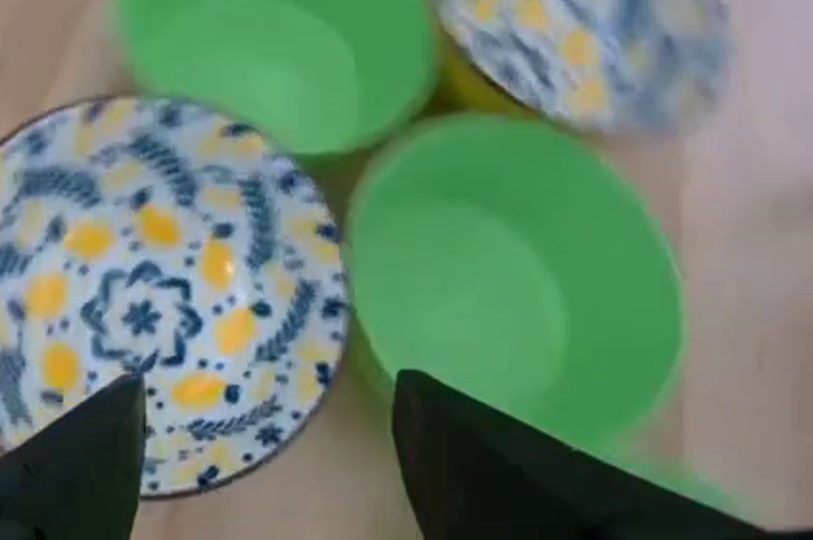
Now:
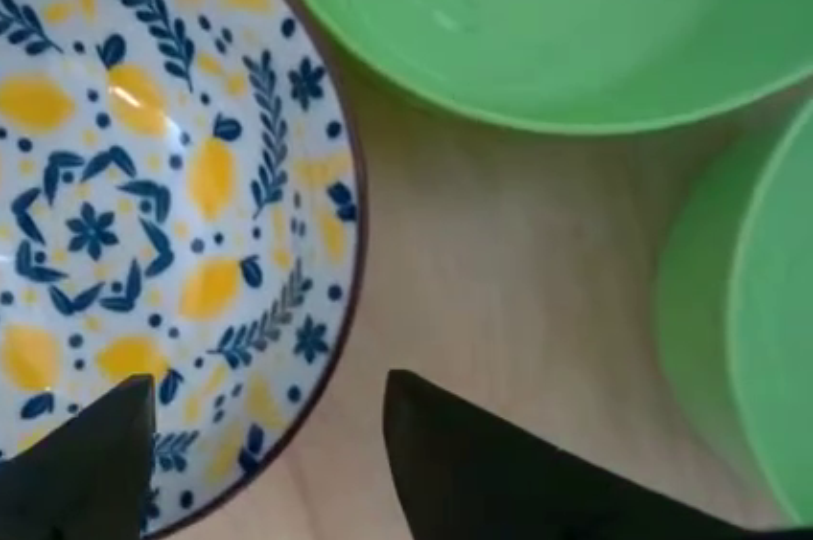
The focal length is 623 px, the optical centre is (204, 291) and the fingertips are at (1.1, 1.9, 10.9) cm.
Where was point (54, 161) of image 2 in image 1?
[145, 266]
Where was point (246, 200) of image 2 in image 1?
[250, 353]
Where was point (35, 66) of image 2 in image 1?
[175, 210]
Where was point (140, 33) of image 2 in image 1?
[245, 233]
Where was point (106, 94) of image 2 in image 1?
[201, 249]
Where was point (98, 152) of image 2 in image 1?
[174, 276]
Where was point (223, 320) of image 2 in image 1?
[199, 413]
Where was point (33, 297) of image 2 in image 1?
[80, 334]
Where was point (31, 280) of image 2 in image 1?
[85, 324]
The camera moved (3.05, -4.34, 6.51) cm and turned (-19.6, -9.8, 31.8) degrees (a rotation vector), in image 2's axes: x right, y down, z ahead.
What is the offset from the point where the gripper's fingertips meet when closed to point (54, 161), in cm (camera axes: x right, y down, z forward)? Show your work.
Same point in image 1: (145, 266)
Lens distortion: small
With the camera's turn undone = (145, 266) rotated by (19.6, 9.8, -31.8) degrees = (181, 61)
Parallax in x = 181 - 54 = 127 px
Pixels from centre = 181 - 204 = -23 px
Depth = (focal length * move right - pixels from centre * move ahead) / parallax = (623 * 3.05 - (-23) * 6.51) / 127 = (1900.15 - (-149.73)) / 127 = 2049.88 / 127 = 16.1 cm
Right of the camera = (x - centre x) * depth / focal length = (54 - 204) * 16.1 / 623 = -3.9 cm
Down from the camera = (y - centre y) * depth / focal length = (161 - 291) * 16.1 / 623 = -3.4 cm
Offset = (right, down, depth) - fingertips = (-3.9, -3.4, 16.1) - (1.1, 1.9, 10.9) = (-5.0, -5.3, 5.2) cm
Between the fingers? no
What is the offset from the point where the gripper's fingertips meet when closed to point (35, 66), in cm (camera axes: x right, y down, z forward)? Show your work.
Same point in image 1: (175, 210)
Lens distortion: small
With the camera's turn undone = (175, 210) rotated by (19.6, 9.8, -31.8) degrees = (175, -14)
Parallax in x = 175 - 35 = 140 px
Pixels from centre = 175 - 204 = -29 px
Depth = (focal length * move right - pixels from centre * move ahead) / parallax = (623 * 3.05 - (-29) * 6.51) / 140 = (1900.15 - (-188.79)) / 140 = 2088.94 / 140 = 14.9 cm
Right of the camera = (x - centre x) * depth / focal length = (35 - 204) * 14.9 / 623 = -4.0 cm
Down from the camera = (y - centre y) * depth / focal length = (66 - 291) * 14.9 / 623 = -5.4 cm
Offset = (right, down, depth) - fingertips = (-4.0, -5.4, 14.9) - (1.1, 1.9, 10.9) = (-5.1, -7.3, 4.0) cm
Between the fingers? no
